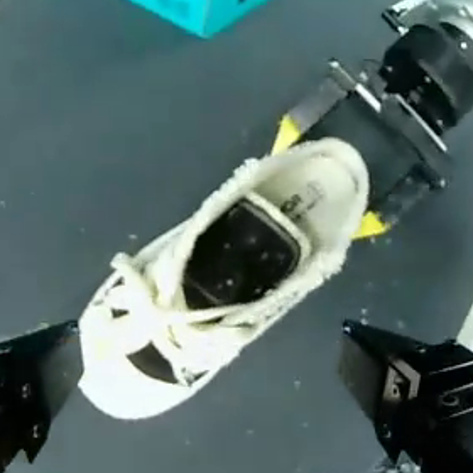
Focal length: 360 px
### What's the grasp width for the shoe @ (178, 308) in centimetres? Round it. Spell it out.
Seven centimetres

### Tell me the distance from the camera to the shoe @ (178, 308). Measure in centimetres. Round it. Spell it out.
Eighteen centimetres

